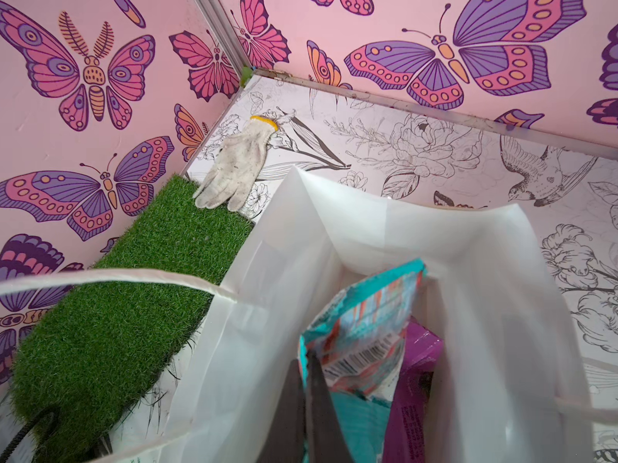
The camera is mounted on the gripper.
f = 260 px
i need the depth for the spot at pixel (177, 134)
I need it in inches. Depth: 23 inches.
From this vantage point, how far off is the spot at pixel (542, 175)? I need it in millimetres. Roughly 362 millimetres.
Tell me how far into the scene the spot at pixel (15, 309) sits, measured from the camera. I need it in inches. The depth is 19 inches.
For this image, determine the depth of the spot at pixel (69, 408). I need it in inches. Approximately 17 inches.
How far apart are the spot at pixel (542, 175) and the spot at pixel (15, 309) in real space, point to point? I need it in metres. ~0.89 metres
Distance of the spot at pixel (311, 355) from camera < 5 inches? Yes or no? yes
